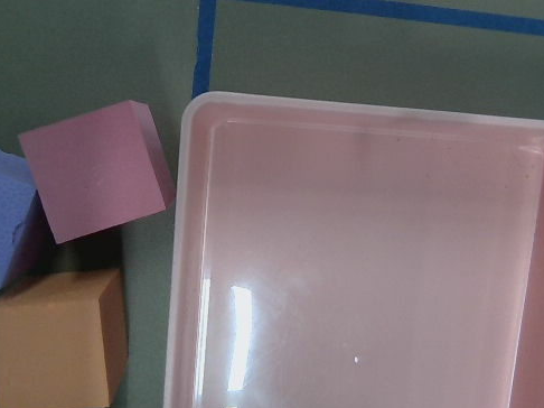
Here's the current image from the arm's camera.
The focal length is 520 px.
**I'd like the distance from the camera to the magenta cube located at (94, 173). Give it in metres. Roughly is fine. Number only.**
0.26

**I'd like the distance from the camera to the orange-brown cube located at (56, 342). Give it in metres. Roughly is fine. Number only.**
0.28

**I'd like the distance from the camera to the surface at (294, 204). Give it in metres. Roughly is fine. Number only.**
0.33

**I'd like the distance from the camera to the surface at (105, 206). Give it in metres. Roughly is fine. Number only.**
0.26

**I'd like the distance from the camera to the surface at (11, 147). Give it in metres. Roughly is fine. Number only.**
0.31

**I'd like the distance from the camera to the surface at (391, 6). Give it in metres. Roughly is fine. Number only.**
0.32

